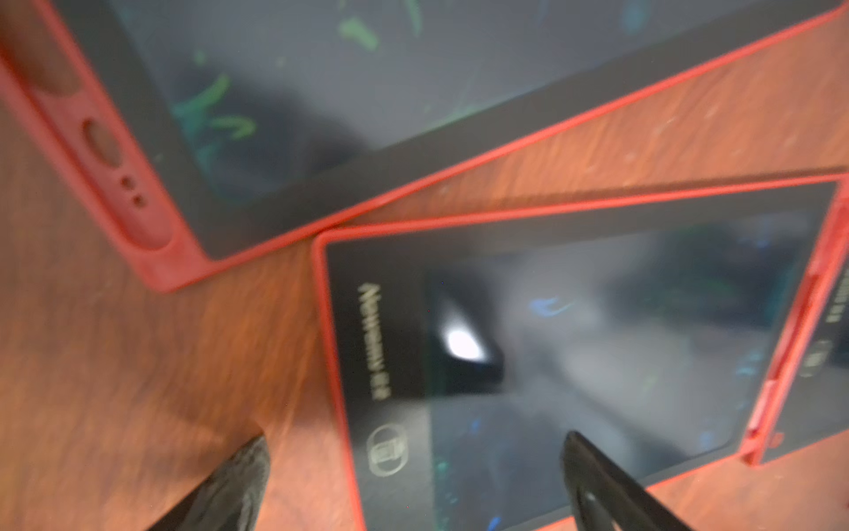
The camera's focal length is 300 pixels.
* **Euclidean distance to the tablet at pixel 606,319 from fingertips:** 83 mm
